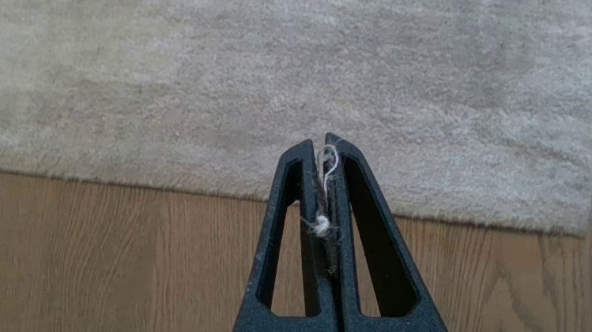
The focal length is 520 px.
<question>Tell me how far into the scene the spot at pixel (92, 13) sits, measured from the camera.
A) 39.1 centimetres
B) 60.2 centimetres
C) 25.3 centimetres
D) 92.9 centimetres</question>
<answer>B)</answer>
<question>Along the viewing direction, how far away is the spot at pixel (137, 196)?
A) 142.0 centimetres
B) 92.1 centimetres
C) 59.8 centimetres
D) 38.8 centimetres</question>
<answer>C)</answer>
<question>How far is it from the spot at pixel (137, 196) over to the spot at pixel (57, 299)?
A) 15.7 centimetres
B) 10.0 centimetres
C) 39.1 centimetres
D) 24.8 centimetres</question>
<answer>A)</answer>
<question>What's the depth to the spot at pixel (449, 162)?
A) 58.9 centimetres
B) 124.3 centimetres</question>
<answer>A)</answer>
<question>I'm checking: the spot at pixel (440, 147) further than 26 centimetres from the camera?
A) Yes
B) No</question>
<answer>A)</answer>
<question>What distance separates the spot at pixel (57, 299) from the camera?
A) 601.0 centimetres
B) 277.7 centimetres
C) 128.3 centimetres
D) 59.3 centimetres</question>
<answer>D)</answer>
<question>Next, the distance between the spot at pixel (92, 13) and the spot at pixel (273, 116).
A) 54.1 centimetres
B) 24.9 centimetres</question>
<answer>B)</answer>
